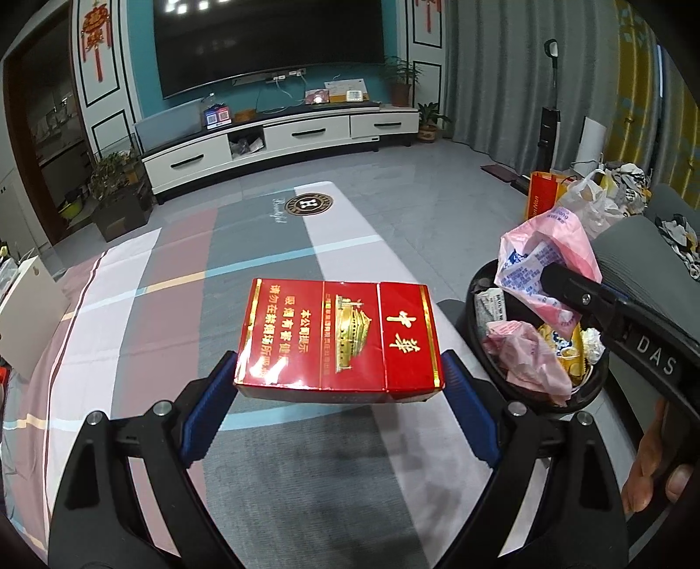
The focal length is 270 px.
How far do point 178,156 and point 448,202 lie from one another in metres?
1.640

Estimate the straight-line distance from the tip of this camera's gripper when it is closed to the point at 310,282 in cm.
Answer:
3.7

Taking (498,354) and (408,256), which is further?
(408,256)

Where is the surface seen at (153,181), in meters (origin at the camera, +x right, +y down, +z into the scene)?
(-1.227, -0.661, 1.376)

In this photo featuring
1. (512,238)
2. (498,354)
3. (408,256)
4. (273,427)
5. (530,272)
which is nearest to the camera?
(530,272)

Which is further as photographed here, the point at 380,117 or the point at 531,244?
the point at 380,117

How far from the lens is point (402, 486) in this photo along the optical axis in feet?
0.512

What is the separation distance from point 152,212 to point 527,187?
2.498m

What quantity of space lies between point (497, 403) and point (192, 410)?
9.8 centimetres

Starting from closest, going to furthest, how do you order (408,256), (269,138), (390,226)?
(408,256)
(390,226)
(269,138)

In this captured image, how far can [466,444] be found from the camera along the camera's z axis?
174mm

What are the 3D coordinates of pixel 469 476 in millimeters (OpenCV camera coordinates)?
(103, 155, 153)

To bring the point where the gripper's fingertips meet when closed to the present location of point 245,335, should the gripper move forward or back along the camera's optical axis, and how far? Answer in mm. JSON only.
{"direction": "back", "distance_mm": 21}

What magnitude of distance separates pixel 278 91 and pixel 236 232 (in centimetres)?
175.1

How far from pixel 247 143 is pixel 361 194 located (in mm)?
884

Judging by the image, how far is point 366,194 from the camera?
136.8cm

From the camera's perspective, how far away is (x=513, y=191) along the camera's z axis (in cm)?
142.6

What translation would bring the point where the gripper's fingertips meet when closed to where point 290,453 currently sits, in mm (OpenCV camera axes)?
(-39, 102, 50)

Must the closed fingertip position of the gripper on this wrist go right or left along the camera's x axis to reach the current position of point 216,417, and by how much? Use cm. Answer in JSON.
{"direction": "left", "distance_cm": 4.4}

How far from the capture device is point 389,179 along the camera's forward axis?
150.6cm

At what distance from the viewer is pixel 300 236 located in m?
0.383

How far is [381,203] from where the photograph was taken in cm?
128.7

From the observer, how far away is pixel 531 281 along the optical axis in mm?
131

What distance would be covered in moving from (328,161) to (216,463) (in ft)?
6.108

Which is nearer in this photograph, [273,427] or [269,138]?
[273,427]

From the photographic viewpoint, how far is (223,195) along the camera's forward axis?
1.487m

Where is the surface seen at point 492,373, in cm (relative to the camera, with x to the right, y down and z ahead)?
(14.1, 8.5, 20.9)
